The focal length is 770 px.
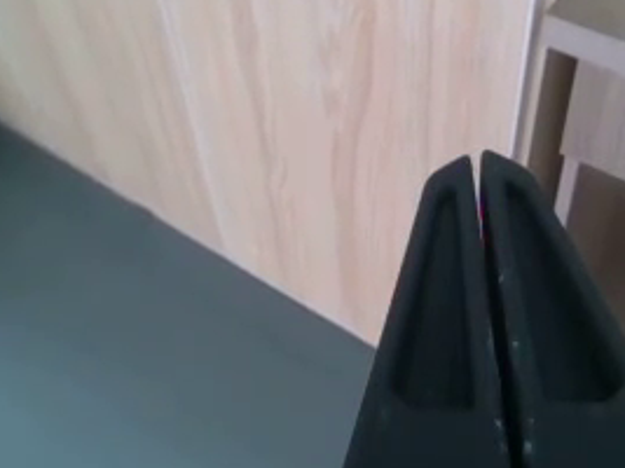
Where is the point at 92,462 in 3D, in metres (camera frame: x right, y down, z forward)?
(-0.283, 0.300, 1.060)

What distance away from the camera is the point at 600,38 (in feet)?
1.800

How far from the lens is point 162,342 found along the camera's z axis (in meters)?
1.156

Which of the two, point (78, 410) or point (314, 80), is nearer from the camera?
point (314, 80)

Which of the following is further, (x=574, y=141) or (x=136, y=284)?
(x=136, y=284)

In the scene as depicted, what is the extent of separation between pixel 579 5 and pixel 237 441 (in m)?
0.725

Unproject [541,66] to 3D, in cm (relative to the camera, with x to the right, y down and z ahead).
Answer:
(18.6, -13.4, 60.1)

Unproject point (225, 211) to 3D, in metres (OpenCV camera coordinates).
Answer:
(-0.111, -0.029, 1.059)

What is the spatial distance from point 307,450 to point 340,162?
414mm

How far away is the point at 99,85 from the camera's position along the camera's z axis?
3.420 feet

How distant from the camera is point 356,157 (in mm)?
813

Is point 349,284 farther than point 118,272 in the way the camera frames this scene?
No

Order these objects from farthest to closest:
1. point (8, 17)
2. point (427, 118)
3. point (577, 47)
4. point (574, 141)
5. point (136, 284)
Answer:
point (136, 284)
point (8, 17)
point (427, 118)
point (574, 141)
point (577, 47)

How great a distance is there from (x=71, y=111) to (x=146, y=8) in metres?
0.330

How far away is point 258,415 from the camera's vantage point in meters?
1.071

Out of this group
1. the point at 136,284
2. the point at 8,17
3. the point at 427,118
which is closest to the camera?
the point at 427,118

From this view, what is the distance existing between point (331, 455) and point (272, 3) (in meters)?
0.587

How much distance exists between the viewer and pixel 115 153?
3.760 ft

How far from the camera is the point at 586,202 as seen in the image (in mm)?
731

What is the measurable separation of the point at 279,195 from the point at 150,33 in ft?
0.777

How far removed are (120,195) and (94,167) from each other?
0.397ft

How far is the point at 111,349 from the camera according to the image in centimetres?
115.9

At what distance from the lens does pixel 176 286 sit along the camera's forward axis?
1.214 metres
